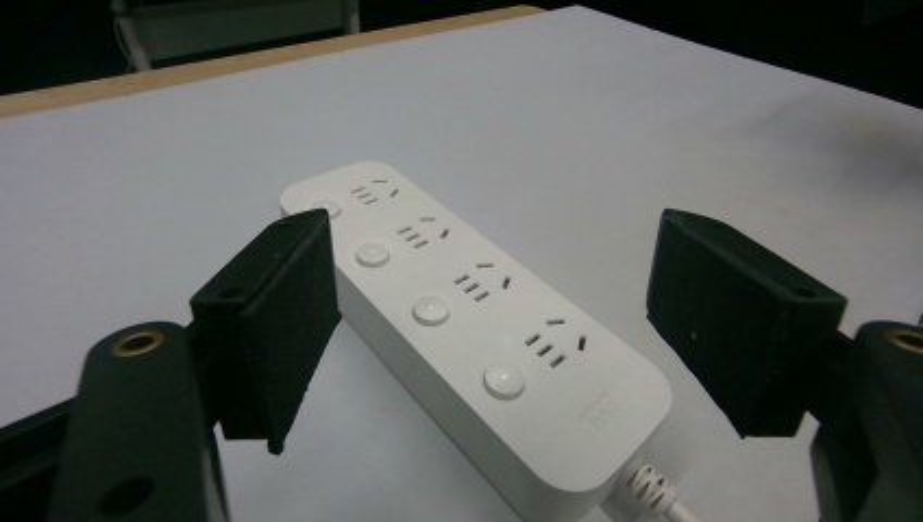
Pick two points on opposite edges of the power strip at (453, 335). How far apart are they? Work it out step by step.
Real span ~ 7.1 cm
Edge pixels: (406, 383), (521, 268)
Span in the image = sqrt((521 - 406)**2 + (383 - 268)**2) = 163 px
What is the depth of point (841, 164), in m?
0.39
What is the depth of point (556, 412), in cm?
16.2
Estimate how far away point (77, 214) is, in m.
0.27
